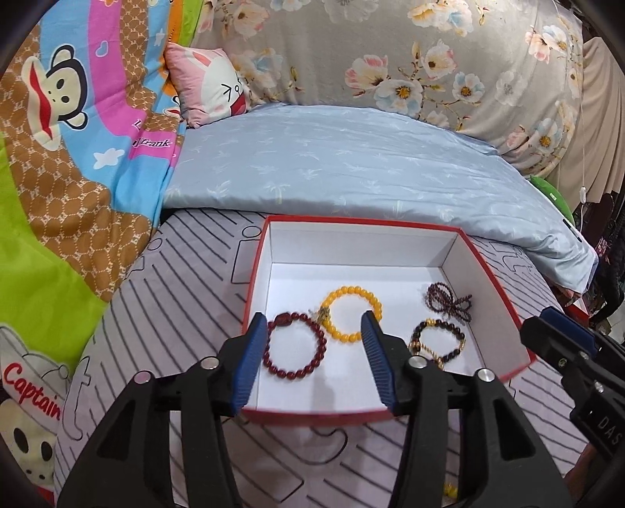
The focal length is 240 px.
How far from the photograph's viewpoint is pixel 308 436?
0.140 meters

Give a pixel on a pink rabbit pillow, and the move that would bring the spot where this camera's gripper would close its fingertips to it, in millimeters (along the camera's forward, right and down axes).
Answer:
[207,88], offset (477, -353, -588)

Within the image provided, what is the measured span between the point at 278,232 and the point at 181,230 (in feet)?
0.539

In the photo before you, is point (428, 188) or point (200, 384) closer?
point (200, 384)

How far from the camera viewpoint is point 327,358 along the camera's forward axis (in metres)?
0.192

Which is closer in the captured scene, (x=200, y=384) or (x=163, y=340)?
(x=200, y=384)

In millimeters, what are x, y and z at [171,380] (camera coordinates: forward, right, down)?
(68, -51, 46)

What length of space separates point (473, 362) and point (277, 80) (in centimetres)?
111.0

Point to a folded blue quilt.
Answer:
(351, 172)

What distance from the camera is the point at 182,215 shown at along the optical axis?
0.335 metres

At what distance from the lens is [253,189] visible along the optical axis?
334 millimetres

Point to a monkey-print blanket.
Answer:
(70, 129)

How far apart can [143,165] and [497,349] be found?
1.852ft

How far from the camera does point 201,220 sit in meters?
0.328

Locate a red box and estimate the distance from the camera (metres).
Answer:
(488, 276), 0.198 metres

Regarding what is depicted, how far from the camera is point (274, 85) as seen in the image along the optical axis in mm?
843

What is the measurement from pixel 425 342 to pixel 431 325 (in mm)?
22

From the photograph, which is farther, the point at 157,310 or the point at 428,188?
the point at 428,188

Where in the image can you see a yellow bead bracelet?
[351, 315]

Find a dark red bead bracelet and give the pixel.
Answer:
(295, 348)

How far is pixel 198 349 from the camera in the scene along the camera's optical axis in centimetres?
18.4

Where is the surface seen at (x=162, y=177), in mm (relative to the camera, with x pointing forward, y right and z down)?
(335, -253, -128)

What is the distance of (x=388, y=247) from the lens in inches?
10.39
